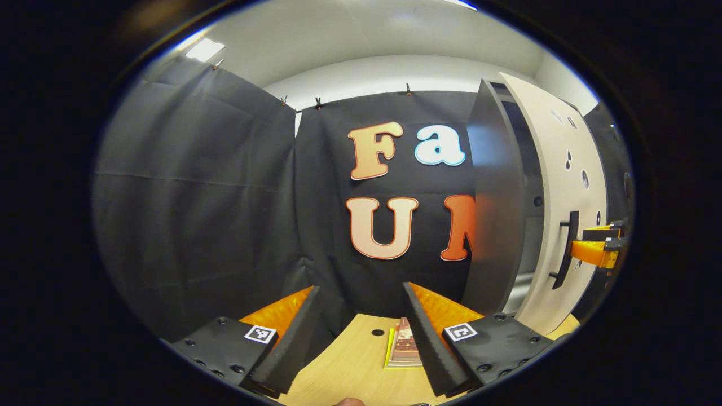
Comparing the spot at x=295, y=334 with the spot at x=504, y=278, the object at greater depth is the spot at x=504, y=278.
Comparing the spot at x=264, y=242 and the spot at x=324, y=102, the more distant object is the spot at x=324, y=102.
Between the spot at x=355, y=104 and the spot at x=396, y=283, the one that lies farther from the camera is the spot at x=355, y=104.
Measured from the camera, the spot at x=357, y=303 is 80.3 cm away.
Going straight from the spot at x=357, y=303 to the spot at x=264, y=242 covers 57.8 cm.
Straight-line distance, the spot at x=504, y=278 to the spot at x=295, y=334: 40.0 cm.
